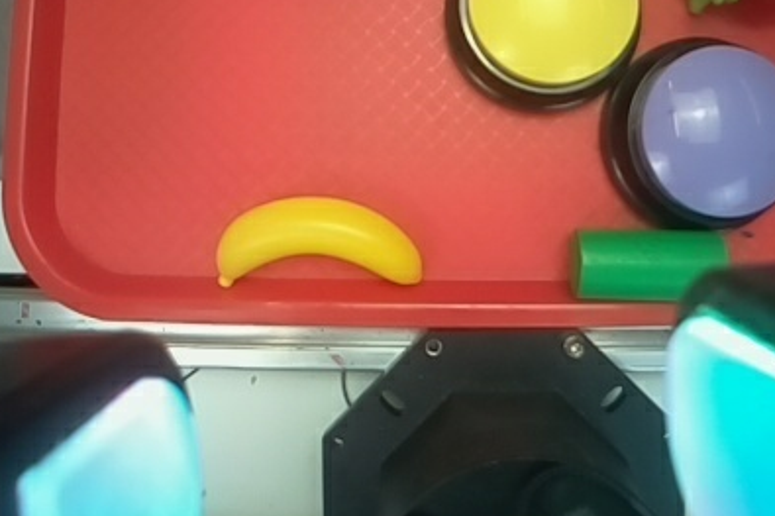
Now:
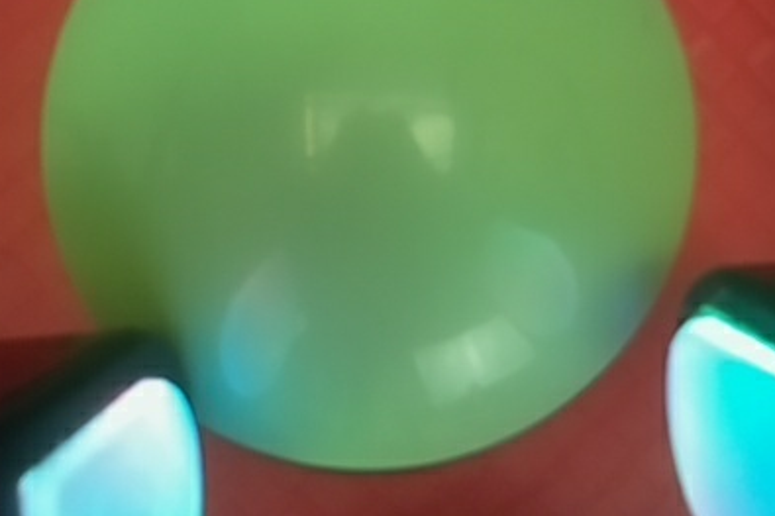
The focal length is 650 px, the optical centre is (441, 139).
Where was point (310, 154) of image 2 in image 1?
out of view
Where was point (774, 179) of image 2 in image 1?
out of view
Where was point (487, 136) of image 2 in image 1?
out of view
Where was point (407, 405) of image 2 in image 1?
out of view
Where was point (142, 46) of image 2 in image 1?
out of view
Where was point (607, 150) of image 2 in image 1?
out of view
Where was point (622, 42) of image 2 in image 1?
out of view
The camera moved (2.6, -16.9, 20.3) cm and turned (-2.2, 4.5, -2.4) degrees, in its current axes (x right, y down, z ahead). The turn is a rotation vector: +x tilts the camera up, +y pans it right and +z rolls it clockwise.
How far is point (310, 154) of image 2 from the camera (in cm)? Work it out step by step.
Match in image 1: out of view, so can't triangulate
Depth ≈ 6.5 cm
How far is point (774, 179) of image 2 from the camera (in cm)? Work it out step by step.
Match in image 1: out of view, so can't triangulate
Depth ≈ 10.5 cm
